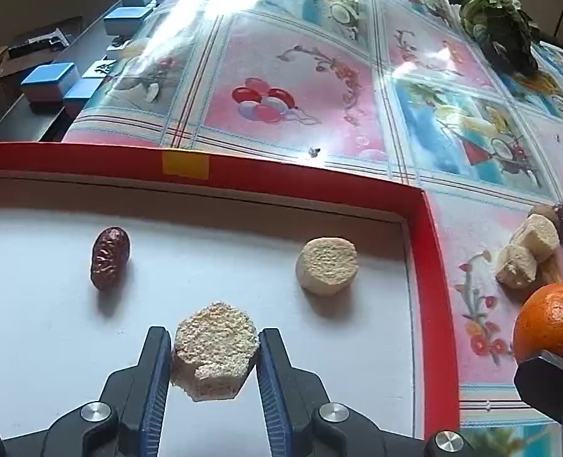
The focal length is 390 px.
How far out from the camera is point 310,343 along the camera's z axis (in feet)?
0.541

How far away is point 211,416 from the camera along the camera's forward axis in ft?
0.453

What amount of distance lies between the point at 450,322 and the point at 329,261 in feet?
0.203

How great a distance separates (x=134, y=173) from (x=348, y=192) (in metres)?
0.114

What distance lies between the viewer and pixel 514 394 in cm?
16.3

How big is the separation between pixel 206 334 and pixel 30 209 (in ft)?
0.477

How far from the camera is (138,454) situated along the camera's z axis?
65mm

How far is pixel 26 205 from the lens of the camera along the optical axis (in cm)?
18.5

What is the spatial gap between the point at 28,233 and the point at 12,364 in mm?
74

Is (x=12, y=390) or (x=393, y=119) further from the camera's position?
(x=393, y=119)

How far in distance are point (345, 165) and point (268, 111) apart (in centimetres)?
6.6

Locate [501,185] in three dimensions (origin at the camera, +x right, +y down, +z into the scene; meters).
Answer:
(0.166, -0.033, 0.256)

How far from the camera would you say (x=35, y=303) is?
0.153 meters

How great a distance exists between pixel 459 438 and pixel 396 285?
12.3cm

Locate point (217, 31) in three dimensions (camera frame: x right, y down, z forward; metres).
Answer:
(-0.045, -0.158, 0.278)

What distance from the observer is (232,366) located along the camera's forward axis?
4.18 inches

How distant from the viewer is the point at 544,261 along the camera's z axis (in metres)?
0.203

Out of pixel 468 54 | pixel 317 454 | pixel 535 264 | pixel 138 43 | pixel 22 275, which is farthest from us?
pixel 468 54

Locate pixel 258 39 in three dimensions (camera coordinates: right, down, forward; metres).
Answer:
(-0.013, -0.152, 0.285)

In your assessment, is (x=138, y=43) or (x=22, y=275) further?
(x=138, y=43)

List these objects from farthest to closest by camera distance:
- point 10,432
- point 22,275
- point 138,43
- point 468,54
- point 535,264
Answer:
point 468,54 > point 138,43 > point 535,264 > point 22,275 > point 10,432

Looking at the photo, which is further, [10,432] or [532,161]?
[532,161]

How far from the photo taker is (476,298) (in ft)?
0.643
